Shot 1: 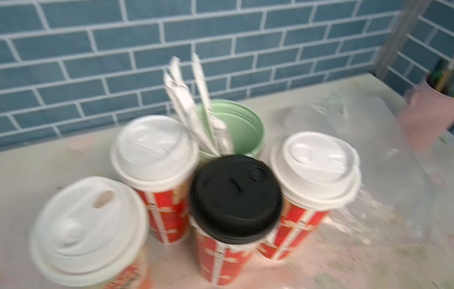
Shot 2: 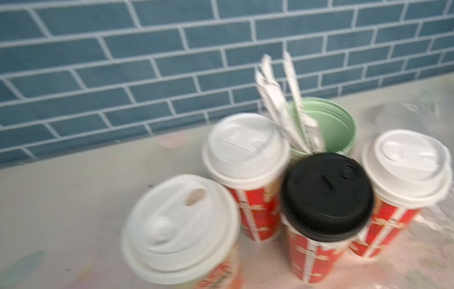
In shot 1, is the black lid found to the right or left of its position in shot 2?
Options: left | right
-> left
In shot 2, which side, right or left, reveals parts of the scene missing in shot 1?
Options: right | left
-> left
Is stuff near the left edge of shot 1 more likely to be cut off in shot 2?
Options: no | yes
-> no
